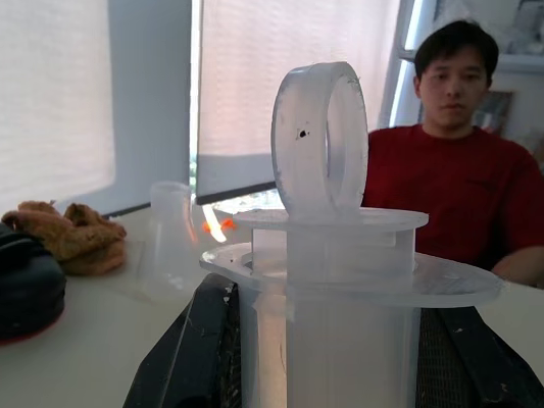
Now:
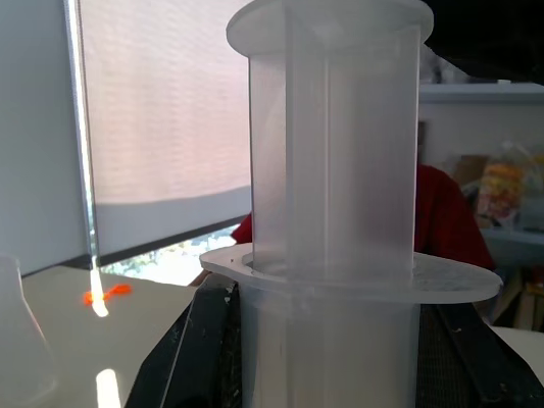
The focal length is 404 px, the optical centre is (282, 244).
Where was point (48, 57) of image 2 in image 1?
[175, 20]
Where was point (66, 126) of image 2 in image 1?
[183, 82]
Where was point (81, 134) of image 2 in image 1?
[193, 89]
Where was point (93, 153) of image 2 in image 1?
[201, 107]
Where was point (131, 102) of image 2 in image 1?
[235, 62]
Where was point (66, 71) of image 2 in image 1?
[187, 33]
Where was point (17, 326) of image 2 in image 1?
[185, 237]
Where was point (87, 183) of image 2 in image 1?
[194, 132]
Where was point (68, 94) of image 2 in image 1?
[187, 53]
